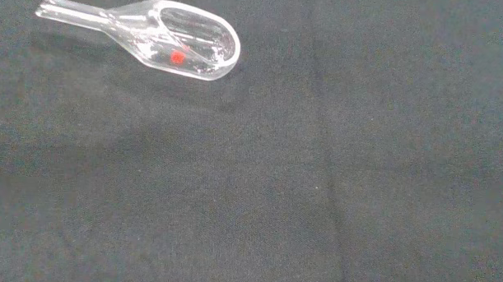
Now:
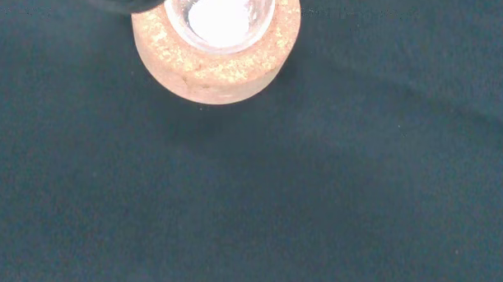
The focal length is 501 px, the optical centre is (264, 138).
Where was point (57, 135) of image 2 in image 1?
out of view
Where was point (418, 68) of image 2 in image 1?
[87, 256]
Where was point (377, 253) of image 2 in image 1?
out of view
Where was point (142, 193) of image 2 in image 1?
out of view
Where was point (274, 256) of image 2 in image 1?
out of view
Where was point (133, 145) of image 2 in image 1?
out of view
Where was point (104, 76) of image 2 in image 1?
out of view
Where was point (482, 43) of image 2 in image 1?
[174, 197]
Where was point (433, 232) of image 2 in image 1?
out of view
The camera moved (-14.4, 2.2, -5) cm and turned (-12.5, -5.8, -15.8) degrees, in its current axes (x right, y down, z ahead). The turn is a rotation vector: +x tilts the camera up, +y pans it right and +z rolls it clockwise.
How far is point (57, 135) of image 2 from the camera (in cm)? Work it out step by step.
In image 1: out of view, so can't triangulate
Estimated depth: about 23.2 cm
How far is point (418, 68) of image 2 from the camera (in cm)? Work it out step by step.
In image 1: (87, 256)
Lens distortion: small
Without the rotation = (87, 256) rotated by (12.5, 5.8, 15.8) degrees = (135, 101)
Disparity in x = 135 - 418 = -283 px
Pixels from centre = 135 - 264 = -129 px
Depth = (focal length * move right - pixels from centre * move ahead) / disparity = (501 * (-14.4) - (-129) * (-5)) / (-283) = (-7214.4 - 645) / (-283) = -7859.4 / (-283) = 27.8 cm
